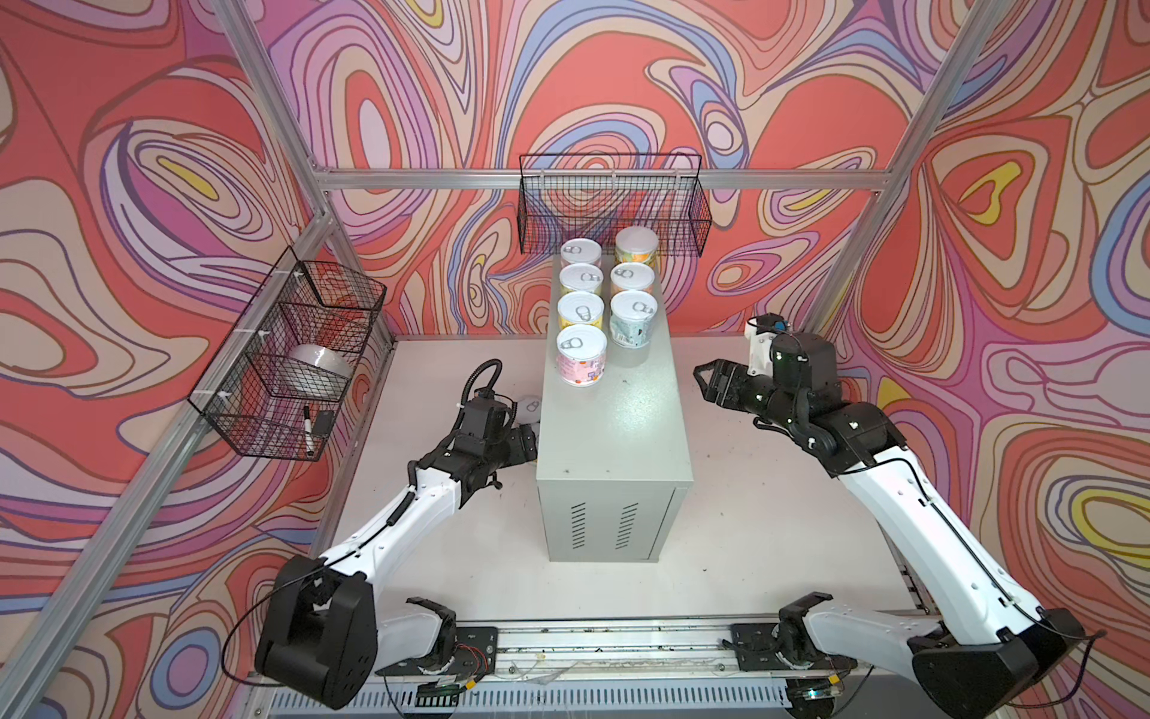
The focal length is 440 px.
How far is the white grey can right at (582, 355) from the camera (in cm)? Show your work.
Edge pixels: (557, 355), (607, 355)
Actual span ≈ 7.3 cm
Apparent span = 607 − 557 = 50 px
Distance = focal length × actual span ÷ apparent span = 440 × 7.3 ÷ 50 = 64.2 cm
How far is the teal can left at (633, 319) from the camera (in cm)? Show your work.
Edge pixels: (633, 289), (633, 349)
Actual span ≈ 10.2 cm
Apparent span = 349 − 289 = 60 px
Distance = focal length × actual span ÷ apparent span = 440 × 10.2 ÷ 60 = 74.8 cm
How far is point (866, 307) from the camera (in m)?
1.055
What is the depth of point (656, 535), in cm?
73.6
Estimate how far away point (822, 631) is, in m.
0.619
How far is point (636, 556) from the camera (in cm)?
82.8
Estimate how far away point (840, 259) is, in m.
1.089
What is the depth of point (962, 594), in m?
0.401
